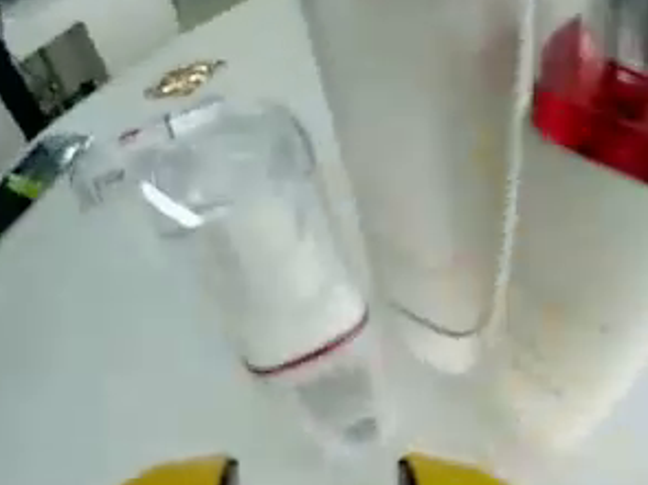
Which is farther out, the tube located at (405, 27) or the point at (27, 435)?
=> the point at (27, 435)
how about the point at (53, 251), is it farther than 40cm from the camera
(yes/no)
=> no
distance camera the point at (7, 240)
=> 30.6cm
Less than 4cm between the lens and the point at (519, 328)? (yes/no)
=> no
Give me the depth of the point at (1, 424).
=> 18.9cm
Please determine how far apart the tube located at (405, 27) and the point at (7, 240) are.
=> 35.6cm
